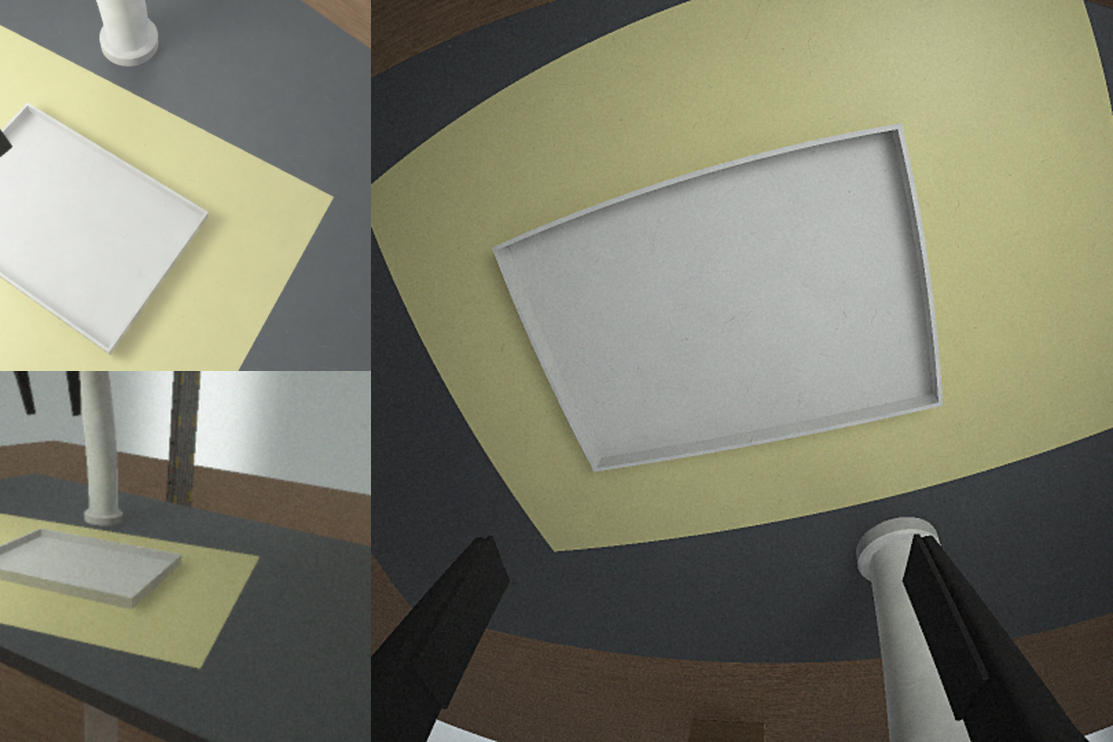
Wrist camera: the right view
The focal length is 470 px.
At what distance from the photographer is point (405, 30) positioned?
0.757 metres

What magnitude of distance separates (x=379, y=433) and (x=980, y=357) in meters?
0.652

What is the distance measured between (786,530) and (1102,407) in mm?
347

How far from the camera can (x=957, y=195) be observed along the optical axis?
0.985 ft

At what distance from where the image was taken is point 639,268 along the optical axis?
1.112 feet

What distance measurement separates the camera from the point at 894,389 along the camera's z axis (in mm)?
371

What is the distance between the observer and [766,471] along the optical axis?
0.420 metres

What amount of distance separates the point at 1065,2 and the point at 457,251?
1.772 ft

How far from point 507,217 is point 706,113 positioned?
0.177 meters

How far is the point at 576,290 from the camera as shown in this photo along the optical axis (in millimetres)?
350

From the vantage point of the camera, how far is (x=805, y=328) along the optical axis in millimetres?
353

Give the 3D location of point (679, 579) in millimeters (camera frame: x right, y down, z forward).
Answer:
(-72, 242, 503)

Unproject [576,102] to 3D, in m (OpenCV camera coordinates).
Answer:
(-0.119, -0.195, 0.286)

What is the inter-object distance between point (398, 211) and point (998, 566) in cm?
74.0

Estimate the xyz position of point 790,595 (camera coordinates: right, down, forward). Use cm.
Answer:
(5.8, 26.4, 50.4)

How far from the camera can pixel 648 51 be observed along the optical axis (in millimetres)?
268

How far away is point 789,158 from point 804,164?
1.1cm

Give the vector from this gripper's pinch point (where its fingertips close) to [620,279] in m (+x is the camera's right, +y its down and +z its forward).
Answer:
(-0.082, -0.117, 0.241)

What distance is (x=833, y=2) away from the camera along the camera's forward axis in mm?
245
